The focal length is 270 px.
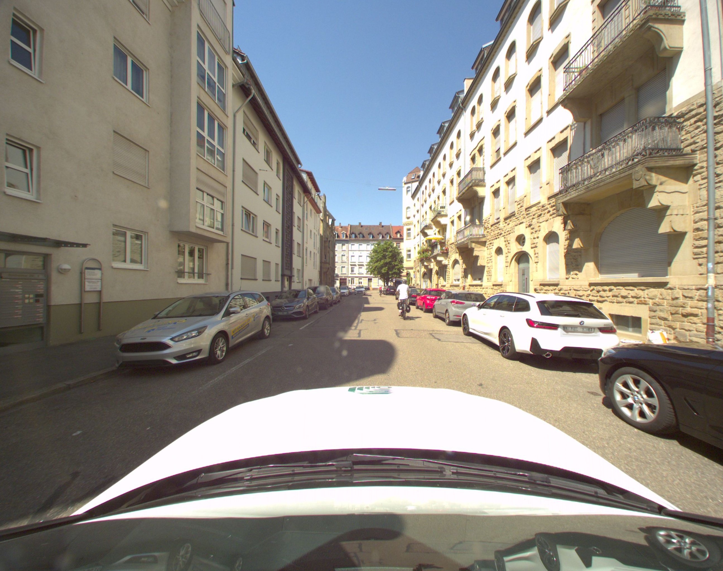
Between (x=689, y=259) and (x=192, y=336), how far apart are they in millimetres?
11214

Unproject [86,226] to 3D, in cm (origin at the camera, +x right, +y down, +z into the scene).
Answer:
(-752, -153, 725)

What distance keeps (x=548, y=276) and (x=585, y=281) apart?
2.27 metres

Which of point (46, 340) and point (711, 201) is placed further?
point (46, 340)

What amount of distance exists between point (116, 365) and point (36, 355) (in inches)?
85.7

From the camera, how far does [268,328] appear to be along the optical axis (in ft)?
27.3

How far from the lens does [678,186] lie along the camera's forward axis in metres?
6.56

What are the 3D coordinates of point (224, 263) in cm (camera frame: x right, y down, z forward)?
(-725, -104, 1386)

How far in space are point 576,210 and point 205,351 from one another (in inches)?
460

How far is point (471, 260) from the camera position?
19.9m

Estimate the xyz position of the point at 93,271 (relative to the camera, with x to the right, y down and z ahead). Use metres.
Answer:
(-7.45, -0.32, 7.39)

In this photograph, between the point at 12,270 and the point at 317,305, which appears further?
the point at 317,305

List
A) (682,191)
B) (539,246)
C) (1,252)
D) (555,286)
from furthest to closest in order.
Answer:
(539,246)
(555,286)
(682,191)
(1,252)

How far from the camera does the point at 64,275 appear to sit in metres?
6.76

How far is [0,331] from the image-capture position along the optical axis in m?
5.68

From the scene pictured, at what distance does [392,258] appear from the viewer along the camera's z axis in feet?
182

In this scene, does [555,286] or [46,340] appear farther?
[555,286]

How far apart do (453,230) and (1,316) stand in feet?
82.7

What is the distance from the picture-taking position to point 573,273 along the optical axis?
32.9 feet

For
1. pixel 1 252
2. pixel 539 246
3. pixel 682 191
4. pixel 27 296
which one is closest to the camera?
pixel 1 252

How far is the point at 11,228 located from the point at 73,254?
126 cm

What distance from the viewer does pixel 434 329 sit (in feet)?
31.5

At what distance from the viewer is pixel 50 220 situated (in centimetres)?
647
